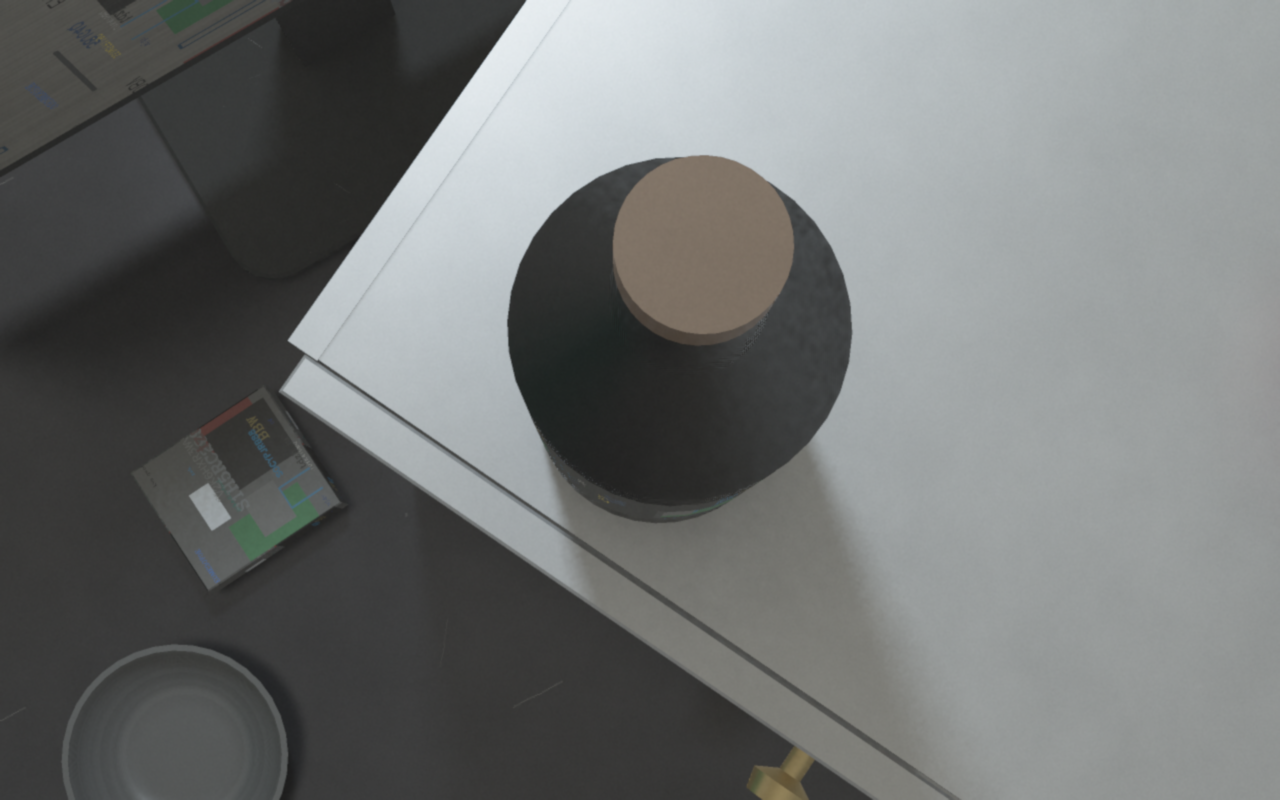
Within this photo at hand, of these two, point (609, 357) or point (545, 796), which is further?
point (545, 796)

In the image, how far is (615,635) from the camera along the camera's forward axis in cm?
109.1

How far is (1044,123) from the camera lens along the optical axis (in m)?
0.660

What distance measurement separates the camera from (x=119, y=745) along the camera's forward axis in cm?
107.6

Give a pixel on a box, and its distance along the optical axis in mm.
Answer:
(239, 488), 1067 mm

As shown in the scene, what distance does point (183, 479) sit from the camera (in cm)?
106.7

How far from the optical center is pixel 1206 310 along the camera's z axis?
2.152 ft

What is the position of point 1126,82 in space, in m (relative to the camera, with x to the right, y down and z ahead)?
(0.152, -0.099, 0.662)

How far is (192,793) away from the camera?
42.40 inches

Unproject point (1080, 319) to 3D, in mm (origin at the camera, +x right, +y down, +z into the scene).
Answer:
(136, -25, 655)

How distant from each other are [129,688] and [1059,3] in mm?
625

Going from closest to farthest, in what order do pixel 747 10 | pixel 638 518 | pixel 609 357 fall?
pixel 609 357
pixel 638 518
pixel 747 10

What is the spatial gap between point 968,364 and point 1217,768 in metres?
0.144

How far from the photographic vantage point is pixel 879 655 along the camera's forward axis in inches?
25.40

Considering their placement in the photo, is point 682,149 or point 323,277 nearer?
point 682,149

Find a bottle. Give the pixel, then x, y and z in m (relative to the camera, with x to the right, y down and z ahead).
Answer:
[677, 335], at (0.006, -0.011, 0.357)

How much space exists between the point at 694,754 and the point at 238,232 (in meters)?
0.357

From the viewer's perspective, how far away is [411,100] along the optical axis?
110.3 centimetres

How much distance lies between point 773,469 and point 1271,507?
25.1 centimetres
